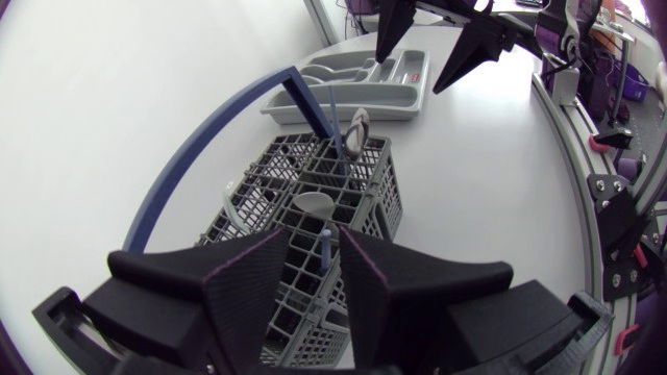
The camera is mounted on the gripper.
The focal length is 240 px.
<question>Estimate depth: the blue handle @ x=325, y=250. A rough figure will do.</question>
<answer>About 15 cm</answer>
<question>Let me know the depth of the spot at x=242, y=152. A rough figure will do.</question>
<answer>About 55 cm</answer>
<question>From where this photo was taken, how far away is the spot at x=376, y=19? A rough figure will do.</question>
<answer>About 106 cm</answer>
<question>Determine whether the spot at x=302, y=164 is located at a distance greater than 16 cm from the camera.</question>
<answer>Yep</answer>
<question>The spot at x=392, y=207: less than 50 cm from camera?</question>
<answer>Yep</answer>
